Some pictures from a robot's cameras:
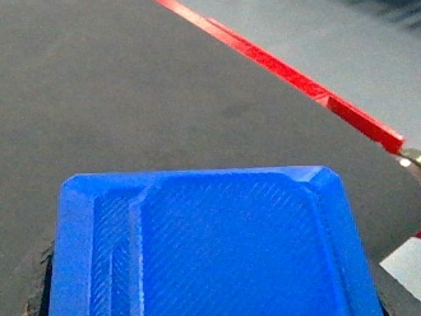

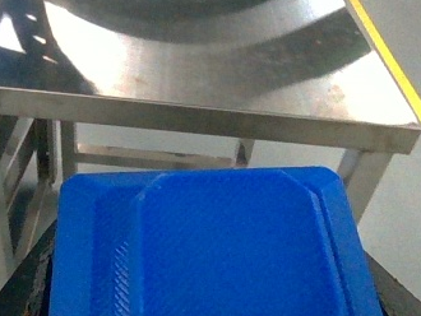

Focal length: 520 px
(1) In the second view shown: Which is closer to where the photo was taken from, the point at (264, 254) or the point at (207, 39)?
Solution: Going with the point at (264, 254).
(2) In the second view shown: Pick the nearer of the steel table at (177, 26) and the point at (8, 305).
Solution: It's the point at (8, 305).
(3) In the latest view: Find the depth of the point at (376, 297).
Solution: 8.0 centimetres.
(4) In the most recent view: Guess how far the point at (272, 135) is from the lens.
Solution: Estimated at 58.8 centimetres.
